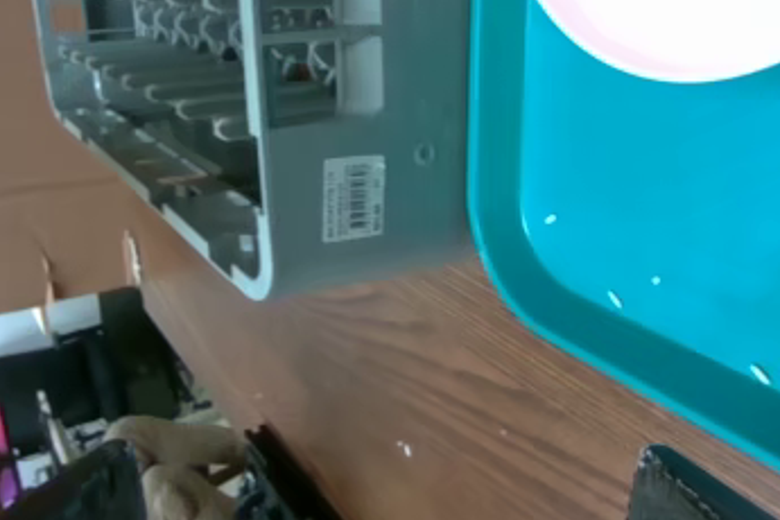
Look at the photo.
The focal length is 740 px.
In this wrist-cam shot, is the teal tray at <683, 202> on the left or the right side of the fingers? right
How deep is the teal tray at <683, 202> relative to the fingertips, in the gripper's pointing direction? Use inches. about 5.5 inches
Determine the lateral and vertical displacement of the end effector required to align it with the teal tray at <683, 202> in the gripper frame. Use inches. right: 3.7 inches, down: 0.8 inches
